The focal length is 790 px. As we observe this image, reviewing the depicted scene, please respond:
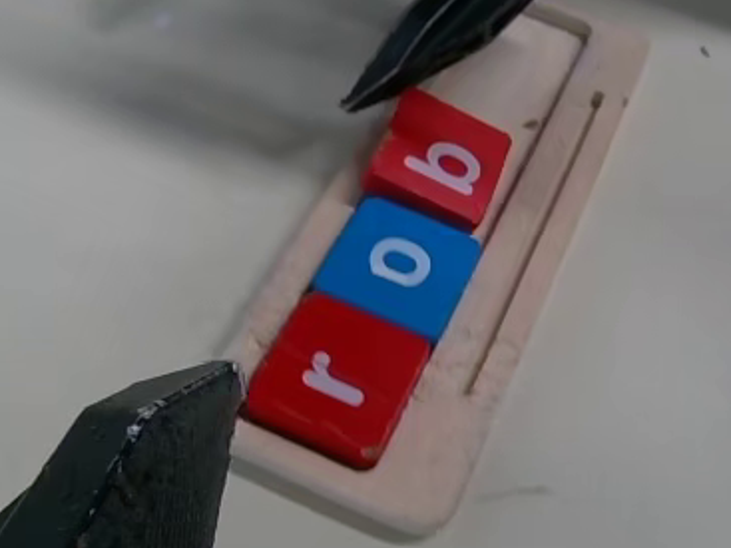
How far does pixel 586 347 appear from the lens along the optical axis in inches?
7.18

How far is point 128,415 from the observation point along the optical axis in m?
0.08

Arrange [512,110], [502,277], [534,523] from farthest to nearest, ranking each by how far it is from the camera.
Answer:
1. [512,110]
2. [502,277]
3. [534,523]

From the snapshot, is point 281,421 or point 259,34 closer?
point 281,421

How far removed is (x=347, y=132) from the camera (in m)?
0.21

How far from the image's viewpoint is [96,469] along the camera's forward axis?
70mm

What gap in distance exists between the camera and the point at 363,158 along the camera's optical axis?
0.21m

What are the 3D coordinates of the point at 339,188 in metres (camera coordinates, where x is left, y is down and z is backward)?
(0.006, -0.021, -0.201)

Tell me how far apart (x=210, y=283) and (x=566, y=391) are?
8.6cm

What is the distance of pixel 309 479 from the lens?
16.0 centimetres

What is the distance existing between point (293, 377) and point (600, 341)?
7.3cm

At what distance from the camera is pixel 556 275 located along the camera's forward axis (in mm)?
193

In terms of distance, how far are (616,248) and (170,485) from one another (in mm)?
148

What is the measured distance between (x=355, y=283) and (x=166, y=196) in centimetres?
5.4

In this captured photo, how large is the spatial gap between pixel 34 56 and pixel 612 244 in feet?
0.52

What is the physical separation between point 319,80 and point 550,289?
0.290ft

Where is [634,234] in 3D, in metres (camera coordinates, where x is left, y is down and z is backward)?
(-0.070, -0.010, -0.201)

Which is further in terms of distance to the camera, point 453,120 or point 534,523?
point 453,120

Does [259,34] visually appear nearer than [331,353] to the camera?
No

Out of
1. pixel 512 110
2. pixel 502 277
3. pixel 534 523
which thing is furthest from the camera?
pixel 512 110

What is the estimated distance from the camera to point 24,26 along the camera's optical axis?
22.3 centimetres

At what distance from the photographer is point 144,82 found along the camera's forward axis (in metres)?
0.22

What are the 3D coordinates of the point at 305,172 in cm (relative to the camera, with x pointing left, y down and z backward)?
(1.5, -2.6, -20.7)
